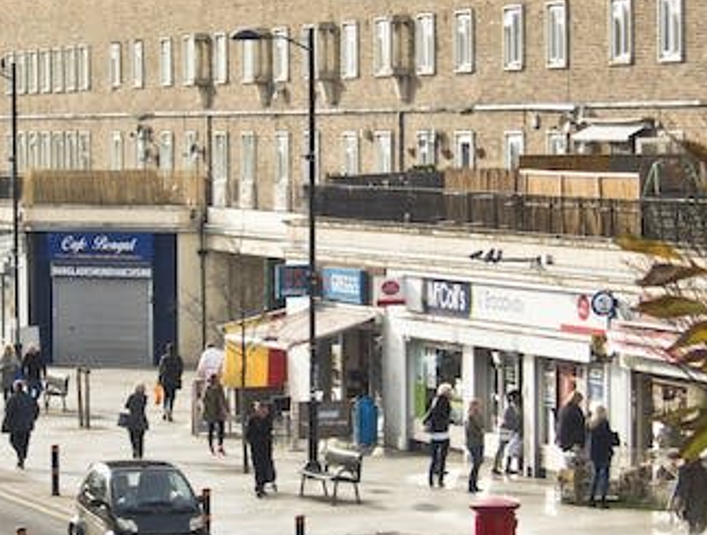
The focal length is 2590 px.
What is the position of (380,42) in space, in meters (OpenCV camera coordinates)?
(0.71, -5.82, 67.00)

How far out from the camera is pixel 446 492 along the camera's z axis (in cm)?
4695

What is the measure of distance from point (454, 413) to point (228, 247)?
74.5ft

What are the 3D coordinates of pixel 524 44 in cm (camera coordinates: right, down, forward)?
(394, -512, 5955)

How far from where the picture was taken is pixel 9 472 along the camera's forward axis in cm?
5229

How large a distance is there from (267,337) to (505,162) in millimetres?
7723

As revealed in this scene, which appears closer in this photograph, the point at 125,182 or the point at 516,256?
the point at 516,256

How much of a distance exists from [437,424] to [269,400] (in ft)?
20.0

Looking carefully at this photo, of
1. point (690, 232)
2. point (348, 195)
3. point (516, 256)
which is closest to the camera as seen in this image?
point (690, 232)

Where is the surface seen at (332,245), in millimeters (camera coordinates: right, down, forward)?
(-463, -487, 57749)

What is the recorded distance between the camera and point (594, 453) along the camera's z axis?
144 feet

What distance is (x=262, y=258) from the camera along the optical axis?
243 ft

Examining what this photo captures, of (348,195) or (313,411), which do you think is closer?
(313,411)

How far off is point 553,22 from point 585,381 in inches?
537

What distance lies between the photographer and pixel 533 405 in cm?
4894

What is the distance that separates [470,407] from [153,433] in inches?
538

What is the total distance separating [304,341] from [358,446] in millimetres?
5677

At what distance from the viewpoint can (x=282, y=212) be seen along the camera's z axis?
71.7 metres

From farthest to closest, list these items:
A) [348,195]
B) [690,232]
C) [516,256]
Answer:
[348,195] > [516,256] > [690,232]

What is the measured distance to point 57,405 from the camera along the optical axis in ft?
219

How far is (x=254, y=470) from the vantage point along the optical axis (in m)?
48.0

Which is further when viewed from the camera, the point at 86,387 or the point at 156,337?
the point at 156,337

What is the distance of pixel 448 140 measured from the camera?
209 feet
